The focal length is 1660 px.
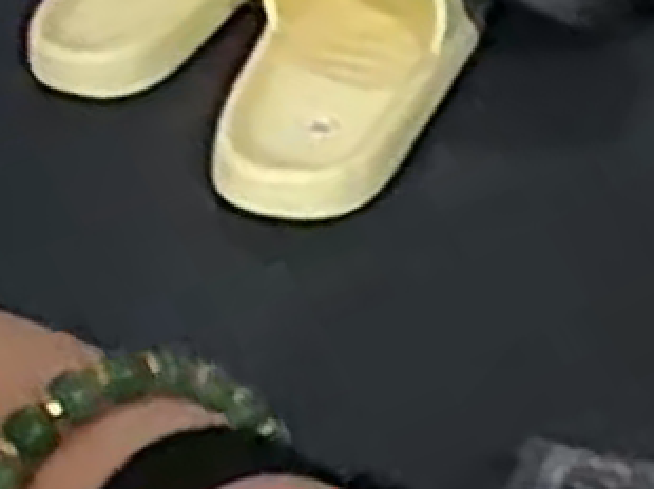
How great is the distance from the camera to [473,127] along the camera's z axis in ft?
2.55

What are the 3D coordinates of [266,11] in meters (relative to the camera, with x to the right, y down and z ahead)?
(-0.030, -0.115, 0.823)

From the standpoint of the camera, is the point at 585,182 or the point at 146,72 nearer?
the point at 585,182

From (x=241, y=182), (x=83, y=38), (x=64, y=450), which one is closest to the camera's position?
(x=64, y=450)

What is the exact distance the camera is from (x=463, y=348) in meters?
0.74

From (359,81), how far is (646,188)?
0.474 ft

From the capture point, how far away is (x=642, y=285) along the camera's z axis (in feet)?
2.40

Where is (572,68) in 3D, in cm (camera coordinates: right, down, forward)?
(11.6, -8.3, 78.3)

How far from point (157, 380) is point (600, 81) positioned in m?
0.50

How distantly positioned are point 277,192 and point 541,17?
0.16 m

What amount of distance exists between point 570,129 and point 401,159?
0.283ft

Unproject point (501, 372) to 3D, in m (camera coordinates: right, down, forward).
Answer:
(0.077, 0.057, 0.736)

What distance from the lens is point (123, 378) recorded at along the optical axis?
1.013 feet

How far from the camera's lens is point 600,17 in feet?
2.60

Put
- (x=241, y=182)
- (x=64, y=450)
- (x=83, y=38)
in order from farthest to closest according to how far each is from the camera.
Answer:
(x=83, y=38) → (x=241, y=182) → (x=64, y=450)

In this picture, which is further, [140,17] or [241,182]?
[140,17]

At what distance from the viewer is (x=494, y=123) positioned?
77.7 centimetres

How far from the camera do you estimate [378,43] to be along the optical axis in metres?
0.80

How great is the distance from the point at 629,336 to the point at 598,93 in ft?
0.39

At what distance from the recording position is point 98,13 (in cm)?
83.8

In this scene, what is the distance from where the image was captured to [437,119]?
778 millimetres

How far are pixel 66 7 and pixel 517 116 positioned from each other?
24.1 cm
